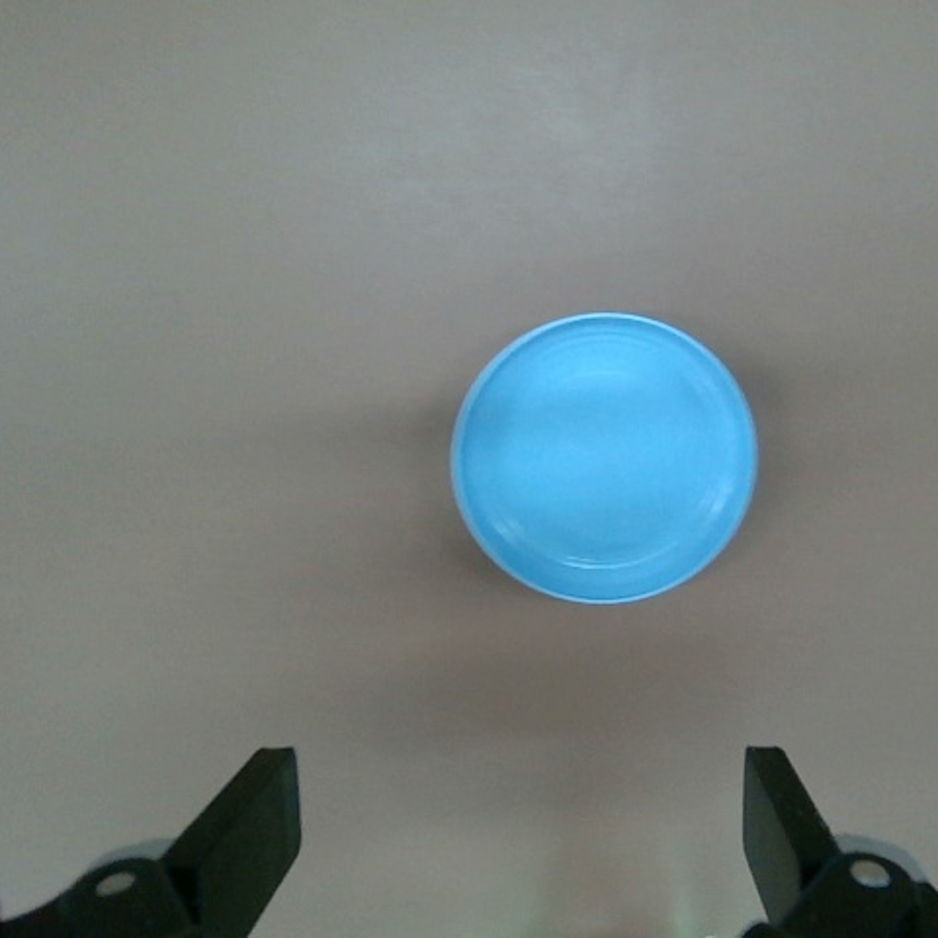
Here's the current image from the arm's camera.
Give the along-axis distance from the fingertip plane to the blue plate seen at (604, 460). Report lengths in cm. A rough figure will do. Say it as you would aloud.
Thirty-six centimetres.
Is the blue plate seen at (604, 460) on the gripper's line, within 2 centimetres?
No.
